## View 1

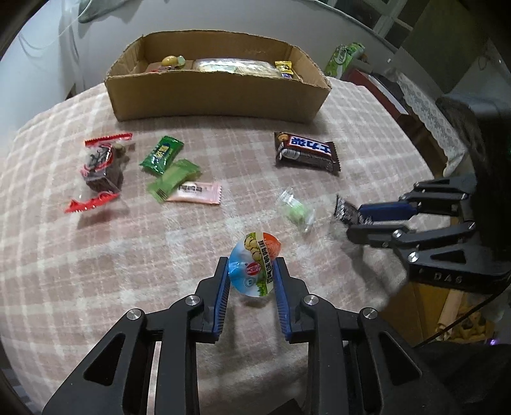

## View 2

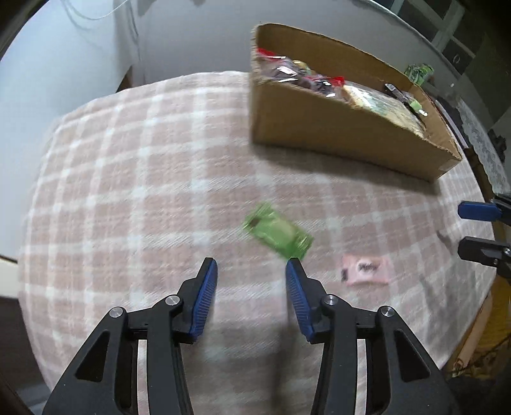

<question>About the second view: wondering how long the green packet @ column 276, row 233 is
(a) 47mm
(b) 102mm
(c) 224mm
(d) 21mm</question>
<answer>a</answer>
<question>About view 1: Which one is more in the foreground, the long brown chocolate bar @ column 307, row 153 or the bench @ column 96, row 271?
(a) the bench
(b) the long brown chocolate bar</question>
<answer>a</answer>
